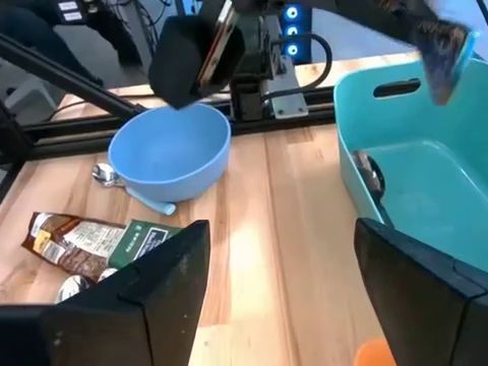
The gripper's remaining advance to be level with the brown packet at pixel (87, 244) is 23.4cm.
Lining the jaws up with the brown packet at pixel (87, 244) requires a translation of 20.8cm to the left and 14.7cm down.
